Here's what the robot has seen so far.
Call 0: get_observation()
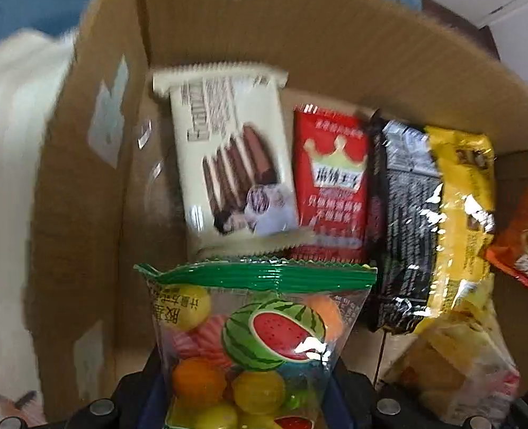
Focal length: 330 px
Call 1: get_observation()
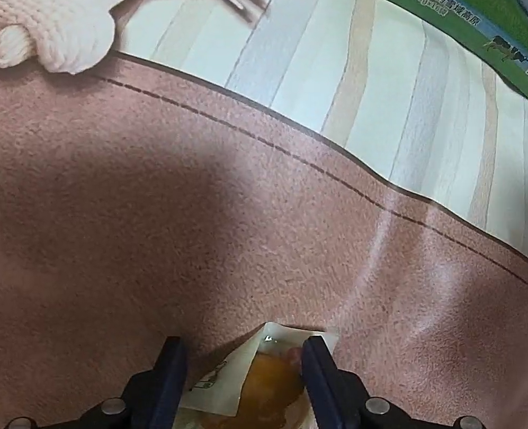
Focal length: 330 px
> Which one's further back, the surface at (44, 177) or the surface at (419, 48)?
The surface at (419, 48)
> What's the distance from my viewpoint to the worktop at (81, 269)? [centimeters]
10.0cm
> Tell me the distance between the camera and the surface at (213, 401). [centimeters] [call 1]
9.6cm
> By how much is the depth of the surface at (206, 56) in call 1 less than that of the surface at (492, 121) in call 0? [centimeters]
8.4cm
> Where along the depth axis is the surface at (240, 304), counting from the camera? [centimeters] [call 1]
11.0cm
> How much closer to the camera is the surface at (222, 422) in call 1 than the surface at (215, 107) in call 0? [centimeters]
10.4cm
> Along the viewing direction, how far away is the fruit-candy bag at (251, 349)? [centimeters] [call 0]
8.4cm
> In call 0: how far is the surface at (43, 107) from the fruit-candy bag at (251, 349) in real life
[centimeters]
18.9cm
